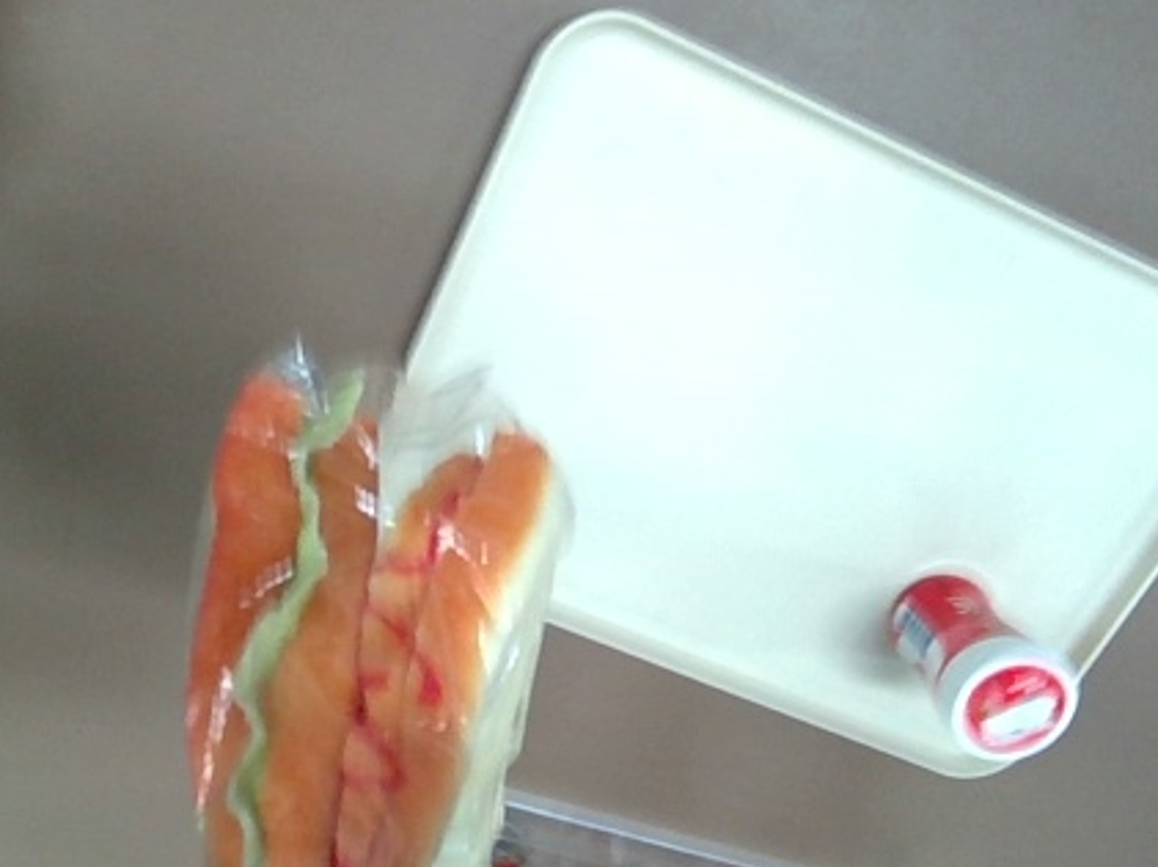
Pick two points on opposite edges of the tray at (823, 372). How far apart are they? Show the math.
True size ≈ 37.9 cm
Opposite edges: (454, 250), (1147, 585)
Apparent size = √((1147 − 454)² + (585 − 250)²) = 770 px
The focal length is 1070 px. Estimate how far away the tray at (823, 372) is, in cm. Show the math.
Distance = focal length × true size ÷ apparent size = 1070 × 37.9 ÷ 770 = 52.7 cm
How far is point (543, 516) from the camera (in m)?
0.17
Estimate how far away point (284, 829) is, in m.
0.13
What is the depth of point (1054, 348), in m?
0.48
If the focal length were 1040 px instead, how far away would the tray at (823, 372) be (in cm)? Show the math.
Distance = focal length × true size ÷ apparent size = 1040 × 37.9 ÷ 770 = 51.2 cm
